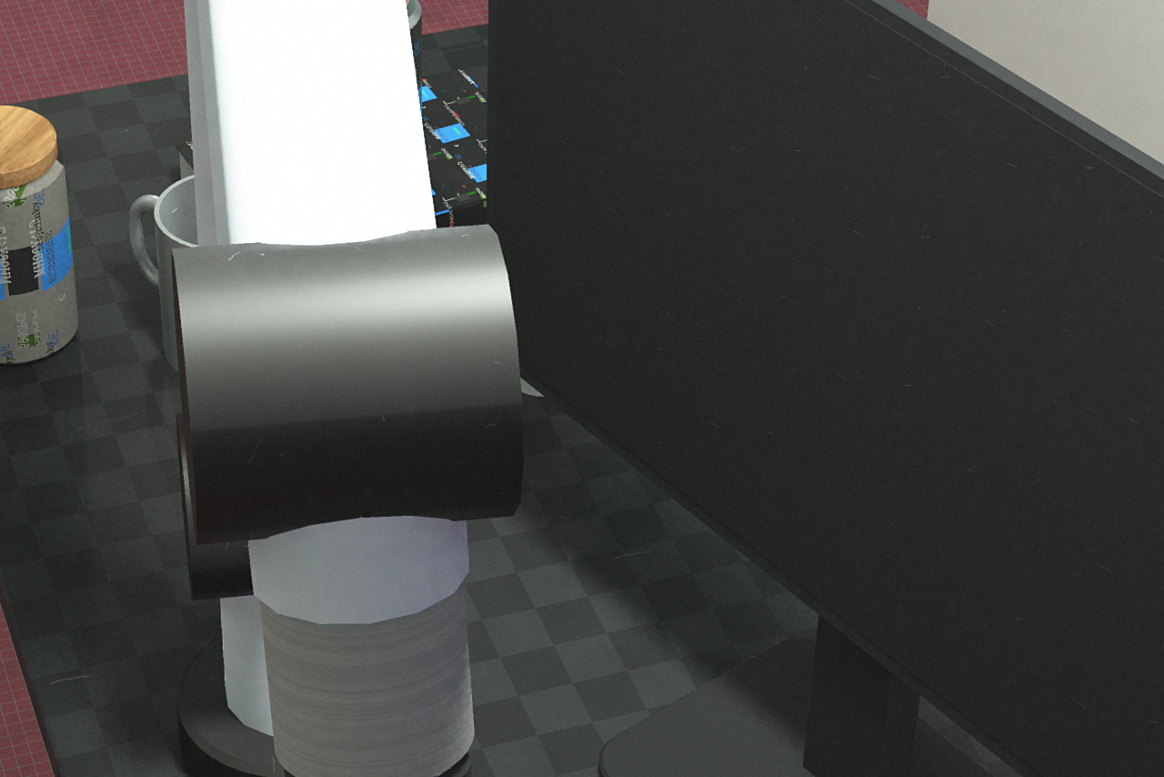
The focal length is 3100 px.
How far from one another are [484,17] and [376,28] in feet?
9.56

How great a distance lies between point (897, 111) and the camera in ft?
4.59

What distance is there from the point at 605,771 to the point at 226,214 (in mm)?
719

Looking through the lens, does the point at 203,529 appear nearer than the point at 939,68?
Yes

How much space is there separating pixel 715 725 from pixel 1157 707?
1.179ft

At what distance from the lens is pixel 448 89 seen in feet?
7.10

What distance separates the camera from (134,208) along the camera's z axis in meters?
1.97

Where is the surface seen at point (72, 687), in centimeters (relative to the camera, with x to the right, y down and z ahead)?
(-28.7, 16.8, 174.6)

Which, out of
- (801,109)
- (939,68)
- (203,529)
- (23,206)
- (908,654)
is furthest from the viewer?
(23,206)

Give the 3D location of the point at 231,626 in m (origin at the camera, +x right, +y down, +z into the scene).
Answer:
(-0.185, 0.126, 1.641)

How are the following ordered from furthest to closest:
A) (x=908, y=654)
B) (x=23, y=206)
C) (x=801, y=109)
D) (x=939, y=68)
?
(x=23, y=206) → (x=908, y=654) → (x=801, y=109) → (x=939, y=68)

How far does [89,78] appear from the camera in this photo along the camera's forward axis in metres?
3.83

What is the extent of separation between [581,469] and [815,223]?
457 millimetres

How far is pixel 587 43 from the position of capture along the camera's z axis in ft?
5.16

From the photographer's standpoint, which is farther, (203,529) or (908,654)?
(908,654)

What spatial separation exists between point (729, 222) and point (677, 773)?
0.33m

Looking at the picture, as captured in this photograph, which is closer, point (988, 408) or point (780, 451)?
point (988, 408)

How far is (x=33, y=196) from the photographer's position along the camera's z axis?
189.0cm

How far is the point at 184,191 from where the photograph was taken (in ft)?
6.40

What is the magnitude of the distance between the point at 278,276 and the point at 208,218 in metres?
0.49

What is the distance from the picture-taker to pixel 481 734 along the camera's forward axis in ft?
5.66

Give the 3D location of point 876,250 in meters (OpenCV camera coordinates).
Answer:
(0.138, -0.064, 1.452)

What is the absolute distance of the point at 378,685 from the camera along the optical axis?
1030 millimetres
